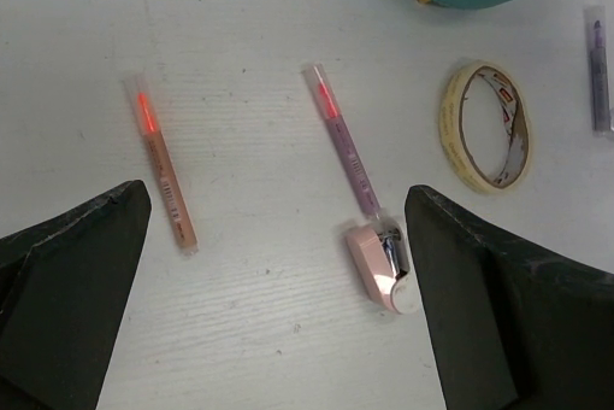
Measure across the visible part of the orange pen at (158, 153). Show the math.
True span: about 12.0 cm
Edges: (133, 76), (191, 253)
Apparent span = sqrt((191 - 133)^2 + (253 - 76)^2) = 186 px
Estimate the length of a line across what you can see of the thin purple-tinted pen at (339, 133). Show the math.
True span: about 12.0 cm
Edges: (310, 65), (375, 219)
Apparent span = sqrt((375 - 310)^2 + (219 - 65)^2) = 167 px
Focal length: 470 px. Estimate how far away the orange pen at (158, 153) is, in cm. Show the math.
Distance from the camera = focal length * true span / apparent span = 470 * 12.0 / 186 = 30.3 cm
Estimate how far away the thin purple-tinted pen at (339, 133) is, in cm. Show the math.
Distance from the camera = focal length * true span / apparent span = 470 * 12.0 / 167 = 33.8 cm
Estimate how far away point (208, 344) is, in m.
0.306
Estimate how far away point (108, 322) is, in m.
0.121
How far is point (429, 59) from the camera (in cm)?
37.5
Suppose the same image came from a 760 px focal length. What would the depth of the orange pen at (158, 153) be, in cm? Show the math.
Distance from the camera = focal length * true span / apparent span = 760 * 12.0 / 186 = 49.0 cm
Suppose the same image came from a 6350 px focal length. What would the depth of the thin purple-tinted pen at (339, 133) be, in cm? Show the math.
Distance from the camera = focal length * true span / apparent span = 6350 * 12.0 / 167 = 456.3 cm
